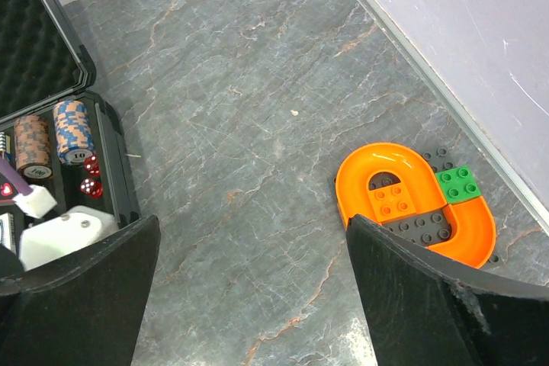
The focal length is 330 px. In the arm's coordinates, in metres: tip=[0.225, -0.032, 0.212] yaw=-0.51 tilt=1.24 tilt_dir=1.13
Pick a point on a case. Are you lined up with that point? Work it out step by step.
Case: pixel (14, 64)
Spot straight below the gripper: (292, 266)
Offset right in the image ≈ -0.324 m
Offset up in the image ≈ 0.239 m
Image right, in the arm's axes = (cos(yaw), sin(yaw)) = (cos(-0.51), sin(-0.51)) = (0.873, -0.488)
Image up, in the arm's axes = (-sin(yaw), cos(yaw)) = (0.488, 0.873)
Move = offset right × image right + offset up × image up = -0.324 × (0.873, -0.488) + 0.239 × (0.488, 0.873) = (-0.166, 0.367) m
Target = tip + move = (0.225, -0.032) + (-0.166, 0.367) = (0.059, 0.335) m
Length of the move = √((-0.166)² + 0.367²) = 0.403 m
Lined up (within 0.02 m)? 0.403 ≥ 0.02, so no
